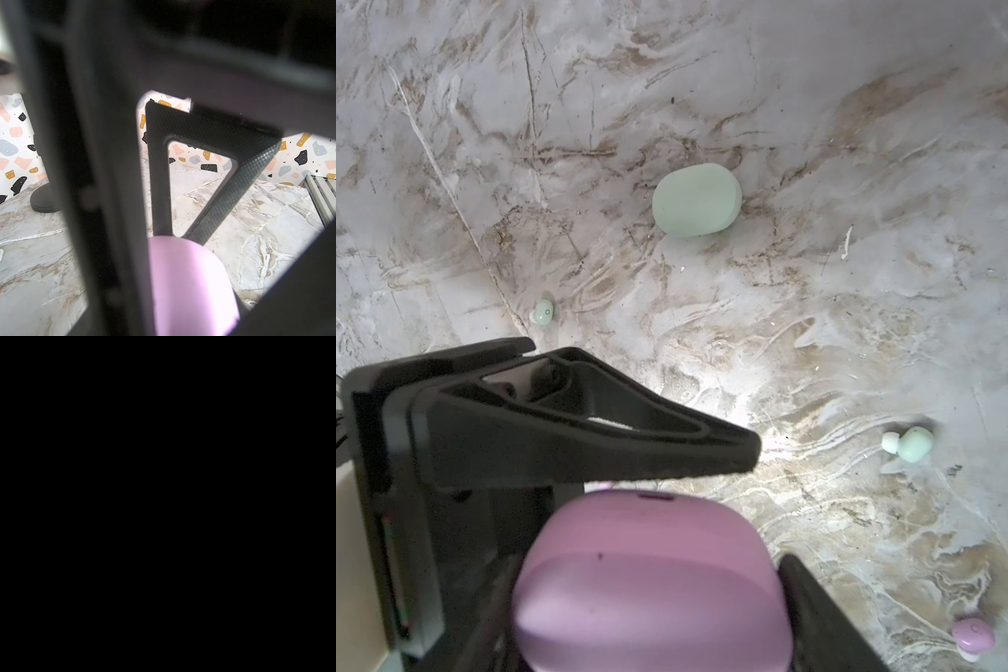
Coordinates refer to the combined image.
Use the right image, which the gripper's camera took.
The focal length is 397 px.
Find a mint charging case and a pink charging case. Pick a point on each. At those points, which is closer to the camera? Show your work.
Mint charging case: pixel (696, 199), depth ~ 26.0 cm
Pink charging case: pixel (650, 589), depth ~ 7.7 cm
Comparison: 7.7 < 26.0
Closer: pink charging case
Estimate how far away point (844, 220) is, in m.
0.246
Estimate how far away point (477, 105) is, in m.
0.360
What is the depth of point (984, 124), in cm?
20.9
